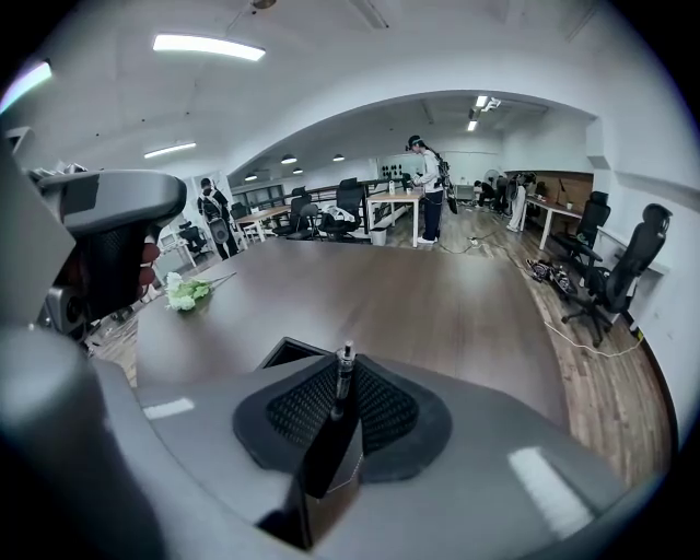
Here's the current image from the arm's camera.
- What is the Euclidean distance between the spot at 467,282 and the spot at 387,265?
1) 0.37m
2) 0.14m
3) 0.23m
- 3
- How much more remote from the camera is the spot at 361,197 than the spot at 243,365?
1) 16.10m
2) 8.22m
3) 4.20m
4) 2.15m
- 4
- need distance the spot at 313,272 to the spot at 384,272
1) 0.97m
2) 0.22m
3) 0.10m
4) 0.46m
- 2
